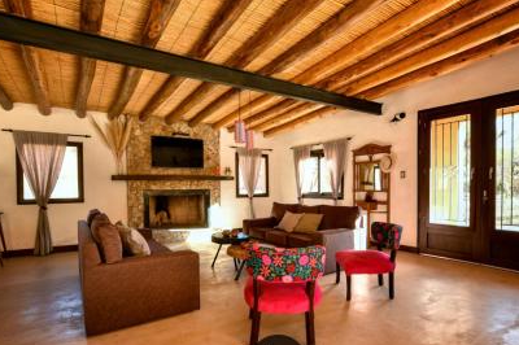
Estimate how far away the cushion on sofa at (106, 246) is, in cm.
240.6
